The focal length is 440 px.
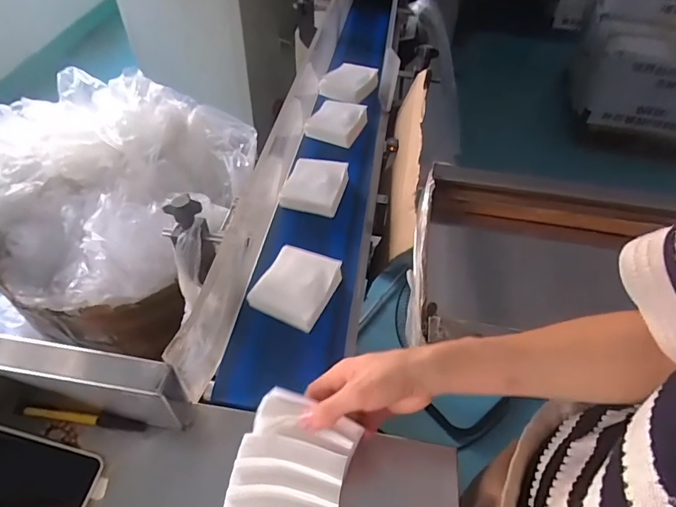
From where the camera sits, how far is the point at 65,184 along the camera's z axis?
100.1 cm

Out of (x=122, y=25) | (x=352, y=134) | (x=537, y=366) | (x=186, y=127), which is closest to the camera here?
(x=537, y=366)

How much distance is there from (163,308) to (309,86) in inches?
23.58

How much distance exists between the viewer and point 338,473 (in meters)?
0.381

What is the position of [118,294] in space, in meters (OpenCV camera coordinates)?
(-0.445, 0.083, 0.889)

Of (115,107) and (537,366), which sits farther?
(115,107)

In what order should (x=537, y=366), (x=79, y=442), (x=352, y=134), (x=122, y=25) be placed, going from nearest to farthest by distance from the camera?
(x=537, y=366) → (x=79, y=442) → (x=352, y=134) → (x=122, y=25)

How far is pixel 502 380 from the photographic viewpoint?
399 millimetres

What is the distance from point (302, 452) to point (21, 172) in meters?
0.941

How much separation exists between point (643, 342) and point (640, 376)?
0.030 meters

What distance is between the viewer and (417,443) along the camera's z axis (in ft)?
1.627

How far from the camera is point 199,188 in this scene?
1033mm

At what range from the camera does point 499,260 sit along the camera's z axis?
3.100 feet

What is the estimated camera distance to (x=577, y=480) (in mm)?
362

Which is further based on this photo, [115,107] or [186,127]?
[186,127]

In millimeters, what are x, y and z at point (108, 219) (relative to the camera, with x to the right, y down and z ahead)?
(-440, -65, 841)

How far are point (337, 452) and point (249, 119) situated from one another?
6.886 ft

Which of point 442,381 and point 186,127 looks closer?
point 442,381

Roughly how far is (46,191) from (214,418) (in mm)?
828

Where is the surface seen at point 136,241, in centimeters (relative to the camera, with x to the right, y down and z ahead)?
(-39.1, -2.4, 85.1)

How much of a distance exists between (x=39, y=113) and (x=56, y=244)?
0.358 metres

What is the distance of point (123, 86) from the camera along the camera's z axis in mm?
1010

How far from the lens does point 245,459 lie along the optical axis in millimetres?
384
